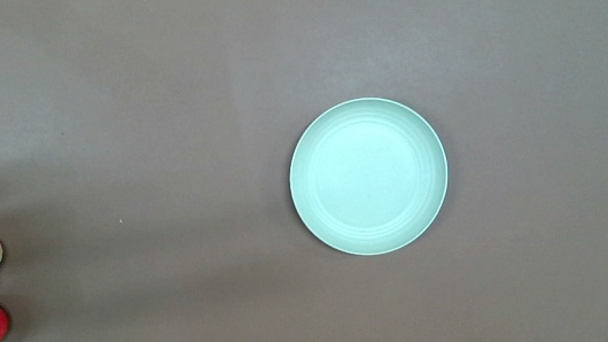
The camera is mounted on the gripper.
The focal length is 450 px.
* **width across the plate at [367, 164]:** 22.3 centimeters
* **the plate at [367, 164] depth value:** 64.7 centimeters
